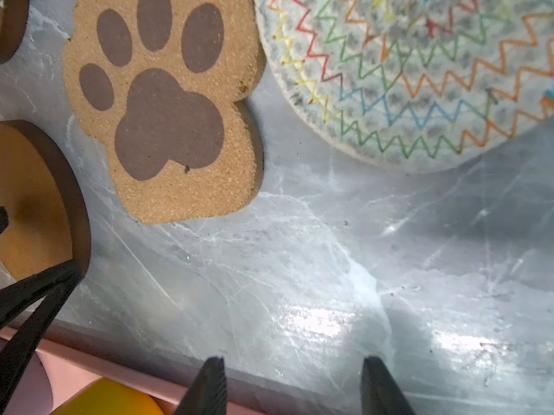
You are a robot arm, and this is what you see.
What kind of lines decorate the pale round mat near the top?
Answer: It has rows of zigzag lines in several colours, including red, green, orange, yellow and blue.
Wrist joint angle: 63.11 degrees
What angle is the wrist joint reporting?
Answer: The wrist joint is reporting 63.11 degrees.
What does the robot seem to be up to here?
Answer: It may be handling or sorting coaster-like pieces on the table, though the exact task isn't clear.
What's the 3D distance pixel column 404, row 280 to the marble tabletop located at column 314, row 322? I need it in centimetres.
Answer: 4.5 cm
Who is nearer to the camera, the marble tabletop located at column 314, row 322 or pixel column 503, row 269?
Answer: Pixel column 503, row 269
Does pixel column 49, row 260 sit beyond the 55 cm mark from the camera? Yes or no?
Answer: No
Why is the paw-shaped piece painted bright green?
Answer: It isn't green; it's a tan, cork-like colour with dark brown pads.
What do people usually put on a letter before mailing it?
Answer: A postage stamp
